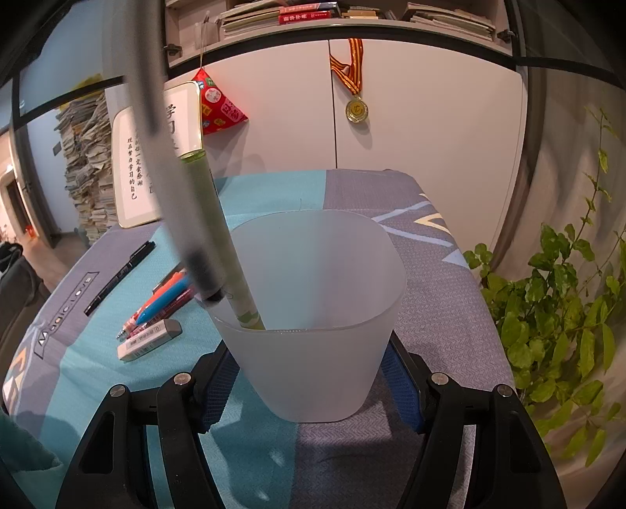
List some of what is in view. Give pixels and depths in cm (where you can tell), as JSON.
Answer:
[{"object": "green pen", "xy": [219, 243], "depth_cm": 6.4}, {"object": "frosted white cup", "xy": [317, 313]}, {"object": "blue pen", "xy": [164, 300], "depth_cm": 18.5}, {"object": "black marker", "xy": [119, 278], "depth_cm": 23.0}, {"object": "white eraser", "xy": [149, 339], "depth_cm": 15.6}, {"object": "leafy plant", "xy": [556, 313]}]

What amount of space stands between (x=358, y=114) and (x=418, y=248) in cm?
42.1

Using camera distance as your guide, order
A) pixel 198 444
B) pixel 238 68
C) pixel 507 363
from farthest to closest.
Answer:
pixel 238 68 > pixel 507 363 > pixel 198 444

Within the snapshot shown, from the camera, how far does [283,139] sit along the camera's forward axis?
57.5 centimetres

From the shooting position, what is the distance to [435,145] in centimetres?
50.1

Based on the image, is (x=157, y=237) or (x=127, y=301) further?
(x=157, y=237)

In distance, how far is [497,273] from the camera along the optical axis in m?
0.709

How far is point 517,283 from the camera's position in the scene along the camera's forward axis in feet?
0.957

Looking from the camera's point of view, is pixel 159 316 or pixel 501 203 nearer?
pixel 159 316

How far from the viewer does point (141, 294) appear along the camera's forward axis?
212 millimetres

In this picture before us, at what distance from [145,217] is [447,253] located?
447mm

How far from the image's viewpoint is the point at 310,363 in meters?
0.077

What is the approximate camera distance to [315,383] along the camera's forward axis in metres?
0.086

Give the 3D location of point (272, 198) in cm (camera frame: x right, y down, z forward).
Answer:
(-6.0, -10.3, 35.2)

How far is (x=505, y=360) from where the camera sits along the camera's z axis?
0.127 m

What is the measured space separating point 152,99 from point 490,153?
2.366 ft

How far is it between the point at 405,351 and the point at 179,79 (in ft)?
2.669

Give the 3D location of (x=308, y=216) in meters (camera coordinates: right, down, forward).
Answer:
(-0.002, -0.024, 0.111)
